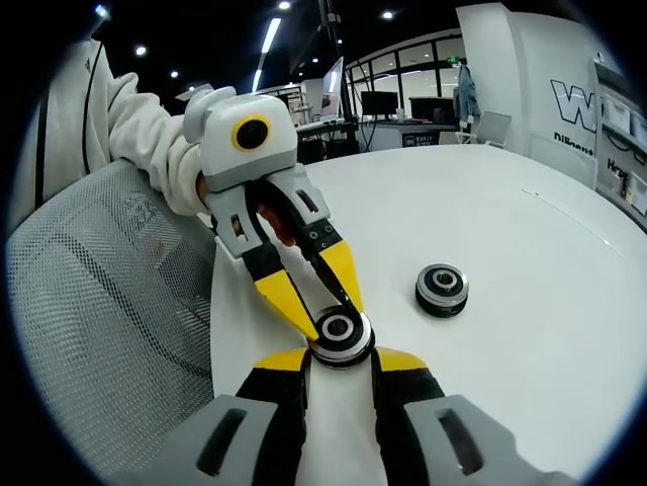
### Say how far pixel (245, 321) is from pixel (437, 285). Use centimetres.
About 15.3 cm, straight-line.

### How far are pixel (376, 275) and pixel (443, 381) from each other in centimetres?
About 10.6 cm.

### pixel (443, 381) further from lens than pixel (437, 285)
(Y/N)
N

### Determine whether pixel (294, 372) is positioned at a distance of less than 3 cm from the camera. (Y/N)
N

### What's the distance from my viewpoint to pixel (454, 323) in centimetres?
That's 13.1 cm.

